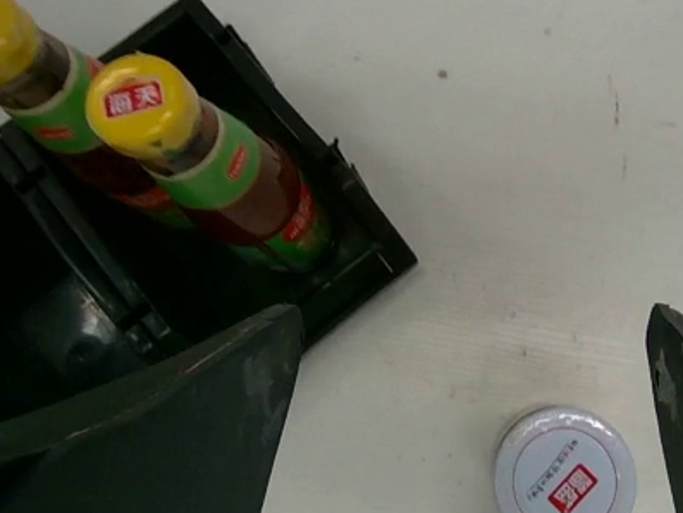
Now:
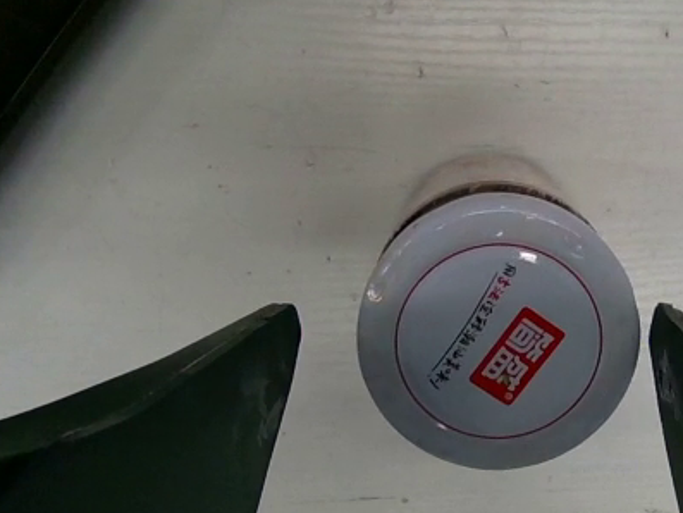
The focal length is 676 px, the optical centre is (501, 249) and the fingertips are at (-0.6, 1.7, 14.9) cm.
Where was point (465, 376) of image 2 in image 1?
[545, 496]
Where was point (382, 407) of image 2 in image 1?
[501, 509]
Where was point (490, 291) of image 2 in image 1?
[563, 451]
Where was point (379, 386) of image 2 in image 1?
[502, 497]
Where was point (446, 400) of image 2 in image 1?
[534, 509]
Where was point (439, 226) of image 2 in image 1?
[541, 417]
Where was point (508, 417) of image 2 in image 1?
out of view
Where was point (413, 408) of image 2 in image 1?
[517, 512]
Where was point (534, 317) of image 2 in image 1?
[583, 469]
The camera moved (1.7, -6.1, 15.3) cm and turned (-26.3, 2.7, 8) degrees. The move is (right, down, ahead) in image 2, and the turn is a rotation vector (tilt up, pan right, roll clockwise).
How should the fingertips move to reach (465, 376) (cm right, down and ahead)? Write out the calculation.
In image 1: (545, 496)
Lens distortion: small
Corrected for the turn = (545, 496) rotated by (26.3, -2.7, -8) degrees = (522, 170)
Shift in y = 170 − 376 = -206 px
Pixels from centre = 170 − 249 = -79 px
Depth = (focal length × move down − pixels from centre × move ahead) / shift = (676 × (-6.1) − (-79) × 15.3) / (-206) = (-4123.6 − (-1208.7)) / (-206) = -2914.9 / (-206) = 14.2 cm
Right of the camera = (x − centre x) × depth / focal length = (465 − 501) × 14.2 / 676 = -0.8 cm
Down from the camera = (y − centre y) × depth / focal length = (376 − 249) × 14.2 / 676 = 2.7 cm
Offset = (right, down, depth) − fingertips = (-0.8, 2.7, 14.2) − (-0.6, 1.7, 14.9) = (-0.2, 1.0, -0.7) cm
Between the fingers? yes
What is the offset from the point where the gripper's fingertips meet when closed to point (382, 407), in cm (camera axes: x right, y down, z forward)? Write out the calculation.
In image 1: (501, 509)
Lens distortion: small
Corrected for the turn = (501, 509) rotated by (26.3, -2.7, -8) degrees = (483, 188)
Shift in y = 188 − 407 = -219 px
Pixels from centre = 188 − 249 = -61 px
Depth = (focal length × move down − pixels from centre × move ahead) / shift = (676 × (-6.1) − (-61) × 15.3) / (-219) = (-4123.6 − (-933.3)) / (-219) = -3190.3 / (-219) = 14.6 cm
Right of the camera = (x − centre x) × depth / focal length = (382 − 501) × 14.6 / 676 = -2.6 cm
Down from the camera = (y − centre y) × depth / focal length = (407 − 249) × 14.6 / 676 = 3.4 cm
Offset = (right, down, depth) − fingertips = (-2.6, 3.4, 14.6) − (-0.6, 1.7, 14.9) = (-2.0, 1.7, -0.3) cm
Between the fingers? yes
